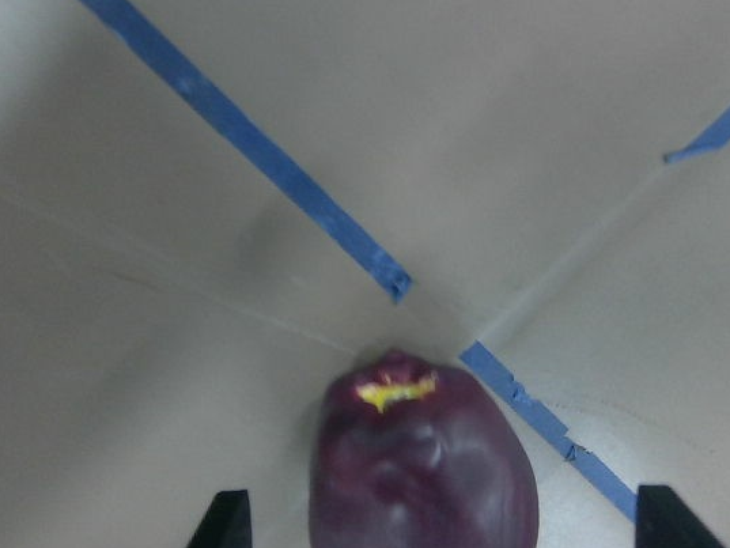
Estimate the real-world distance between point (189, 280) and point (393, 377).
3.0 inches
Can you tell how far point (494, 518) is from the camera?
7.3 inches
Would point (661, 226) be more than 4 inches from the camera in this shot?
yep
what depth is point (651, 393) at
10.0 inches
